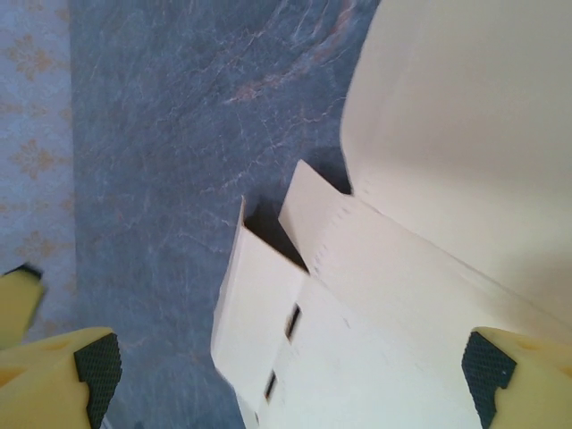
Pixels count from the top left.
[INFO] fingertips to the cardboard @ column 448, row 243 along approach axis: 3 centimetres.
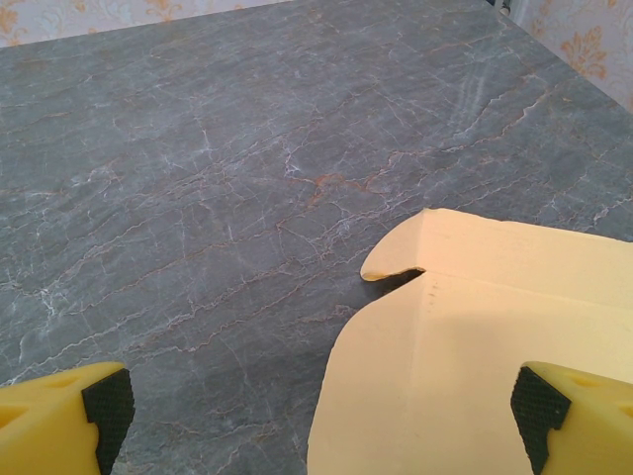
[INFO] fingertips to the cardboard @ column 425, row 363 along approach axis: 4 centimetres.
